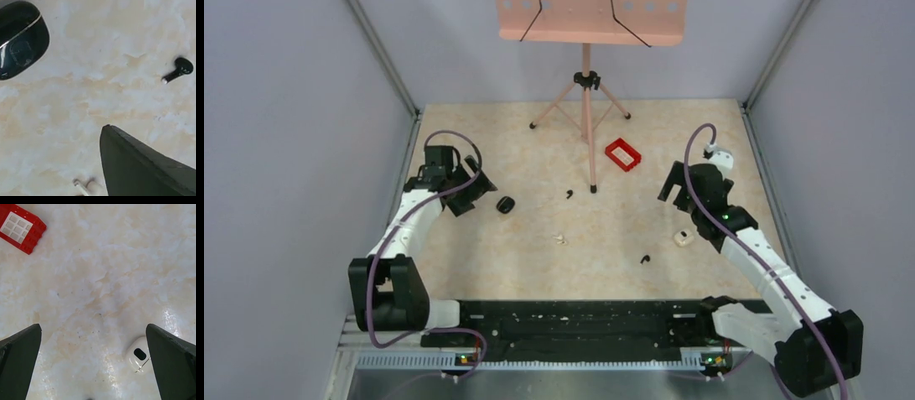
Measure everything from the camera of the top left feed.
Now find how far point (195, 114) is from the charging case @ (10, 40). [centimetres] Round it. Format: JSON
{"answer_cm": 27}
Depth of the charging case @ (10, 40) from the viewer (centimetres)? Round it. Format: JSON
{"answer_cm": 22}
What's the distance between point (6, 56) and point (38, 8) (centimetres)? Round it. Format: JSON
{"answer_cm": 5}
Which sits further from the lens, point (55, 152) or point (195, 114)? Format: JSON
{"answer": "point (195, 114)"}
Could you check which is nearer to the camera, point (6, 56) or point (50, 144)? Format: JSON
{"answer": "point (6, 56)"}
